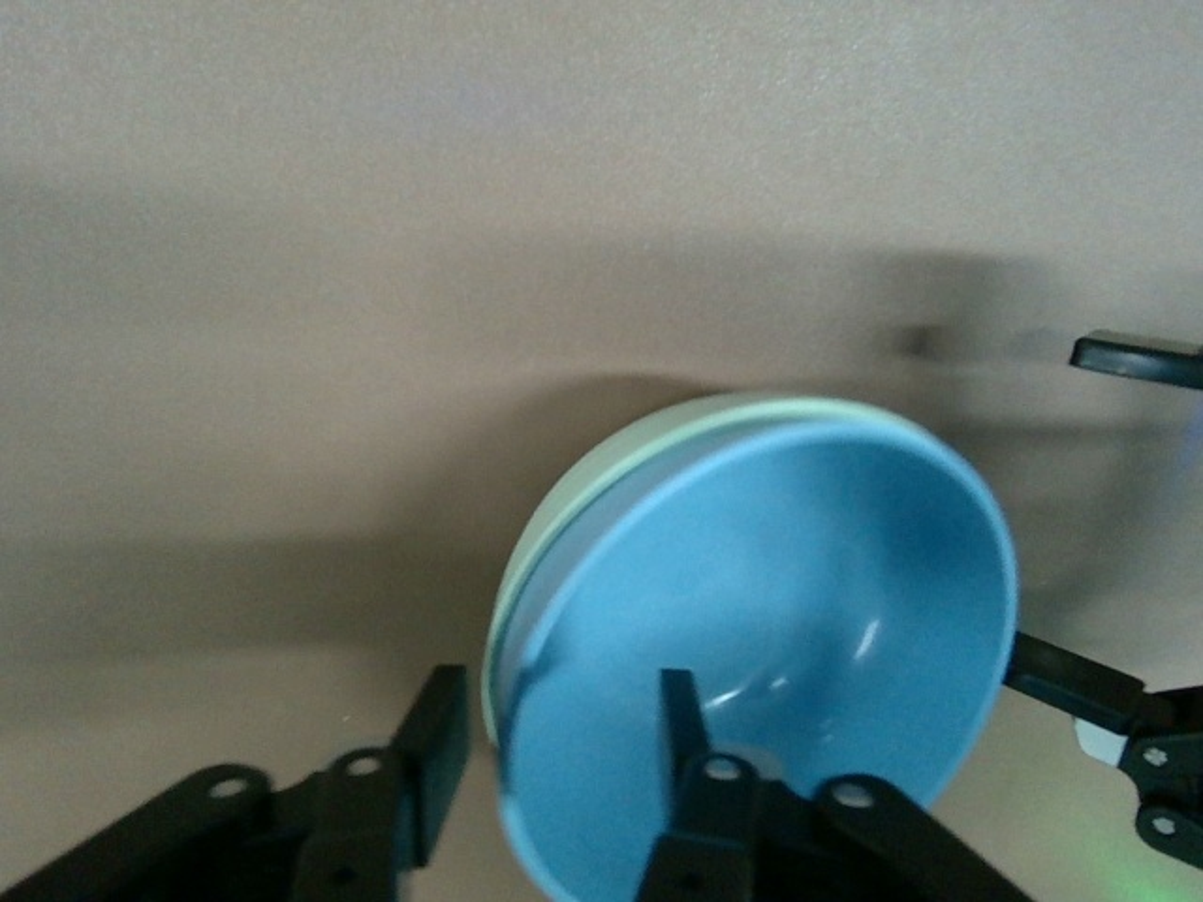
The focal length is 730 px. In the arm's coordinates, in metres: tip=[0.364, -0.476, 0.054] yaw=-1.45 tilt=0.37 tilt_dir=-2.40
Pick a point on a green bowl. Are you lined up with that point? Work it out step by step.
Green bowl: pixel (562, 510)
Spot straight below the gripper: (546, 669)
Gap right in the image ≈ 0.006 m
Gap up in the image ≈ 0.049 m
Image right, in the arm's axes = (cos(yaw), sin(yaw)) = (cos(-1.45), sin(-1.45)) = (0.121, -0.993)
Image up, in the arm's axes = (-sin(yaw), cos(yaw)) = (0.993, 0.121)
Move = gap right × image right + gap up × image up = 0.006 × (0.121, -0.993) + 0.049 × (0.993, 0.121) = (0.049, 0.000) m
New position = tip + move = (0.364, -0.476) + (0.049, 0.000) = (0.413, -0.476) m
Length of the move = √(0.049² + 0.000²) = 0.049 m
Lined up (within 0.02 m)? 0.049 ≥ 0.02, so no
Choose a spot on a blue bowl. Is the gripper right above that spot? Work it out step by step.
Blue bowl: pixel (790, 619)
Spot straight below the gripper: (546, 669)
Gap right in the image ≈ 0.077 m
Gap up in the image ≈ -0.009 m, ignoring height (the point only appears above the landing spot because of the viewpoint)
Image right, in the arm's axes = (cos(yaw), sin(yaw)) = (cos(-1.45), sin(-1.45)) = (0.121, -0.993)
Image up, in the arm's axes = (-sin(yaw), cos(yaw)) = (0.993, 0.121)
Move = gap right × image right + gap up × image up = 0.077 × (0.121, -0.993) + (-0.009) × (0.993, 0.121) = (0.000, -0.078) m
New position = tip + move = (0.364, -0.476) + (0.000, -0.078) = (0.364, -0.554) m
Length of the move = √(0.000² + (-0.078)²) = 0.078 m
Lined up (within 0.02 m)? 0.078 ≥ 0.02, so no
